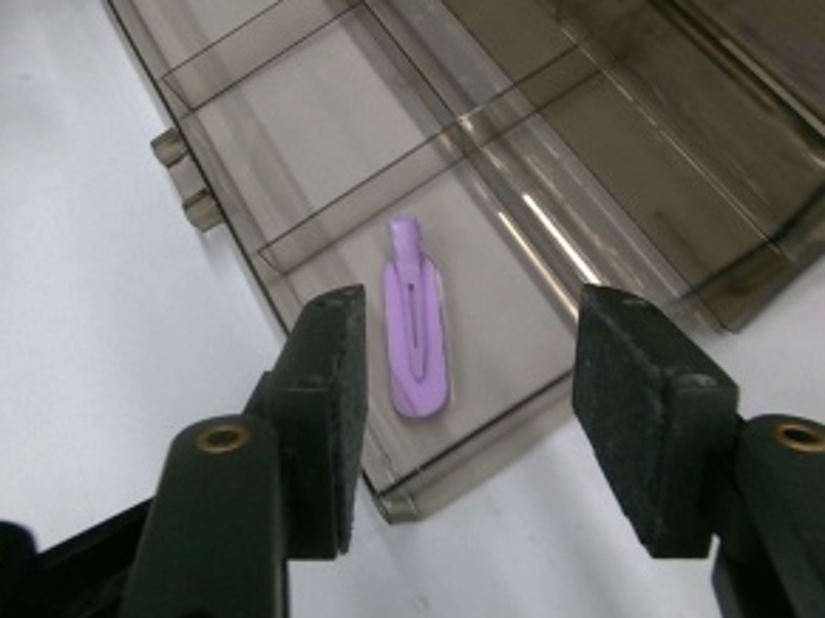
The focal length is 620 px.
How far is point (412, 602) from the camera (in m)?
0.147
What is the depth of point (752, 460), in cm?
6.7
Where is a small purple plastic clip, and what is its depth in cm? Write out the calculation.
Location: (409, 273)
Endpoints: (407, 216), (421, 413)
Size in the image = √((421 − 407)² + (413 − 216)²) = 197 px
Physical size ≈ 5.5 cm
Depth = focal length × physical size ÷ size in the image = 620 × 5.5 ÷ 197 = 17.3 cm
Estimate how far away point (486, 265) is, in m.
0.171
